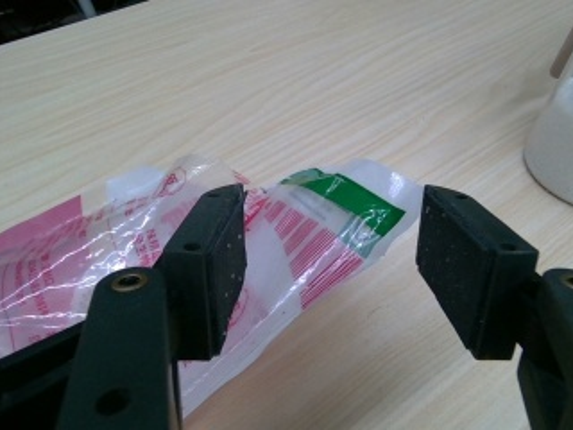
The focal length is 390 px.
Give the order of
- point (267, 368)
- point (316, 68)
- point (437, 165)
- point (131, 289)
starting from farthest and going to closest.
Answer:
point (316, 68)
point (437, 165)
point (267, 368)
point (131, 289)

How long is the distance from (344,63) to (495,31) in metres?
0.147

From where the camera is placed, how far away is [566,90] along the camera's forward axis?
0.191 metres

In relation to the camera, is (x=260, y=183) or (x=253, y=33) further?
(x=253, y=33)

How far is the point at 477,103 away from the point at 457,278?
0.240 m

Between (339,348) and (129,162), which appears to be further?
(129,162)

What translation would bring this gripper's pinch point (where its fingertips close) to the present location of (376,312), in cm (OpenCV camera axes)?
(2.8, 4.0, 7.4)

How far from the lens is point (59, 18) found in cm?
171.5

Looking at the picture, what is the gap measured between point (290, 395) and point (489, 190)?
163 mm

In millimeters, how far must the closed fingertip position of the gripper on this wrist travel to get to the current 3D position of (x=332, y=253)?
31

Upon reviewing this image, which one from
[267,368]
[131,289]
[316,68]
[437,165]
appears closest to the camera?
[131,289]

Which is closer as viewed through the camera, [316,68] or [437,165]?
[437,165]

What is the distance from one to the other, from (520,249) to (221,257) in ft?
0.201

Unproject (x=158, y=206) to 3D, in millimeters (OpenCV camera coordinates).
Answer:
(-59, -4, 184)

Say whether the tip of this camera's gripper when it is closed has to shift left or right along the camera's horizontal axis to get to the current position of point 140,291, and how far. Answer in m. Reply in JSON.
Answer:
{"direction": "left", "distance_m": 0.043}

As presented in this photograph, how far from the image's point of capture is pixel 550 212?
213 mm

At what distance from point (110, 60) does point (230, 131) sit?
0.161m

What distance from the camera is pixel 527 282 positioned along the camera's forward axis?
0.072 meters

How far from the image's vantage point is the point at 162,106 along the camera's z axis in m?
0.305

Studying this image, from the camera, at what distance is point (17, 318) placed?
0.154 meters

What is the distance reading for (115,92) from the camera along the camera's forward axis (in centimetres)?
32.2

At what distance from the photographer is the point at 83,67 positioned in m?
0.352

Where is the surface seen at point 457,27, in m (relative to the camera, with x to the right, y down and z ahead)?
(0.158, -0.173, 0.349)

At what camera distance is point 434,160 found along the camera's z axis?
0.807 feet

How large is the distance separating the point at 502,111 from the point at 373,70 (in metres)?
0.105

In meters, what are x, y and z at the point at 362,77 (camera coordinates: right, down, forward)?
(0.062, -0.110, 0.309)

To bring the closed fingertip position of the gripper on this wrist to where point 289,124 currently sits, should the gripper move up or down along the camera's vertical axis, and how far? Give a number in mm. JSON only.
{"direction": "up", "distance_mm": 72}
